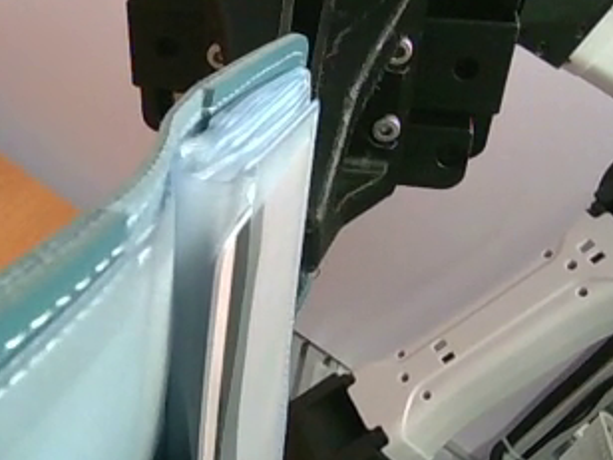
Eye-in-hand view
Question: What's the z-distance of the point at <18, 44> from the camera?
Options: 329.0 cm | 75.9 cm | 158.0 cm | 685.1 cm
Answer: 75.9 cm

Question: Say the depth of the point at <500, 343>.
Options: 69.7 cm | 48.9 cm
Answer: 48.9 cm

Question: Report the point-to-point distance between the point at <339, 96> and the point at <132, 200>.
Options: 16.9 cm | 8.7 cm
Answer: 8.7 cm

